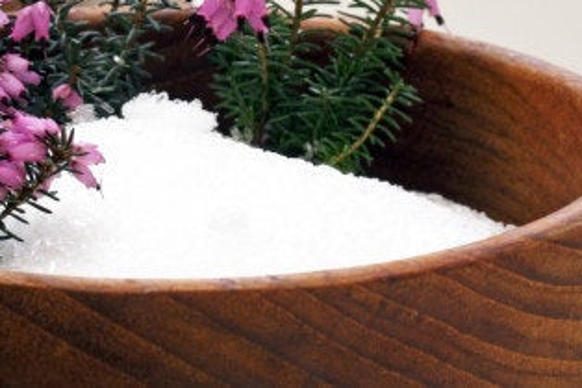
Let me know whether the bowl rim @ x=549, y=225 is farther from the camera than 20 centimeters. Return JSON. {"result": true}
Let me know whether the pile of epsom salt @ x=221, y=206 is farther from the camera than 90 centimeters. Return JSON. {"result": false}
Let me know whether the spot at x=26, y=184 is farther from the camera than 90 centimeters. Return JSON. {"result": false}
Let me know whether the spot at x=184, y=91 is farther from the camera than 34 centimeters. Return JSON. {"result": true}
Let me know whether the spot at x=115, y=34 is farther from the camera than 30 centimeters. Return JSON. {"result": true}
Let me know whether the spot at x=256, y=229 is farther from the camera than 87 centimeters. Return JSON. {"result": false}
